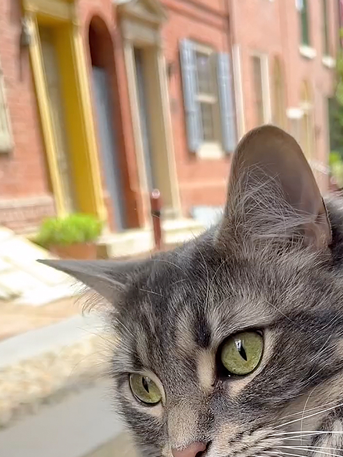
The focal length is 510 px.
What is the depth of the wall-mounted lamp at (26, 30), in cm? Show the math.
Edges: (27, 18), (24, 47)
Actual size ≈ 20.0 cm
Size in the image = √((27 − 24)² + (47 − 18)²) = 29 px
Depth = focal length × actual size / size in the image = 510 × 20.0 / 29 = 351.7 cm
